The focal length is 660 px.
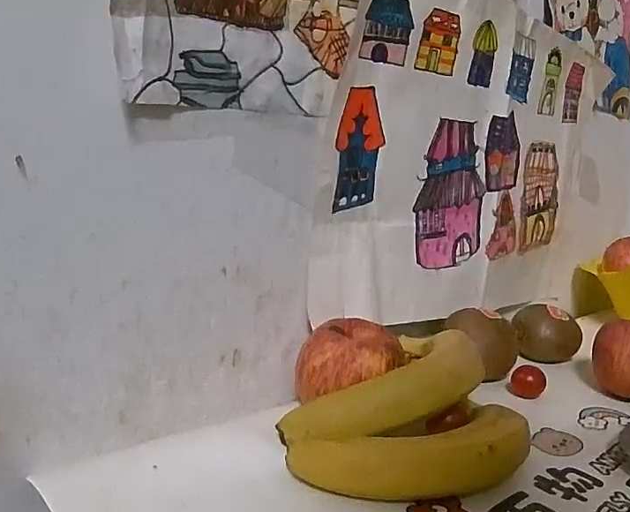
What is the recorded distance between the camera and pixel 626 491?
321mm

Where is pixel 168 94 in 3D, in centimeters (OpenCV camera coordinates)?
(-7.0, -8.0, 30.8)

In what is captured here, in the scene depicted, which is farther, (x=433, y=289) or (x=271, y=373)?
(x=433, y=289)

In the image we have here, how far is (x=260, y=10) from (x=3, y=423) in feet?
0.808

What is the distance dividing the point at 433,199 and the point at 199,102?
0.203m

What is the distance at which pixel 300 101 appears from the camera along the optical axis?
36.9 centimetres

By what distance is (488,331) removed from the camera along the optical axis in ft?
1.504

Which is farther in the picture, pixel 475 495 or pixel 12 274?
pixel 475 495

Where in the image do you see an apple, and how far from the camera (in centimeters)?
(343, 353), 35.8 centimeters

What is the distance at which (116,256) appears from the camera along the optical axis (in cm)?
30.8

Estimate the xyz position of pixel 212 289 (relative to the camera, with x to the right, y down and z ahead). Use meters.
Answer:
(-0.055, 0.018, 0.351)

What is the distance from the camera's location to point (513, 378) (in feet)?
1.464

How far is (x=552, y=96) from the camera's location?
1.855ft

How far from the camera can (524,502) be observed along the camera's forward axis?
0.304 metres

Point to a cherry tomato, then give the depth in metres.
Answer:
[526, 382], 0.441 metres

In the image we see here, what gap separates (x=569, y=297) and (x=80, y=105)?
550mm

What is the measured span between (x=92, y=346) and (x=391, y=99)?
0.242m

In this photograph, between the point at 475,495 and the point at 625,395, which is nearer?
the point at 475,495

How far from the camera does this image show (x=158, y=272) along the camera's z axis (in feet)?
1.072
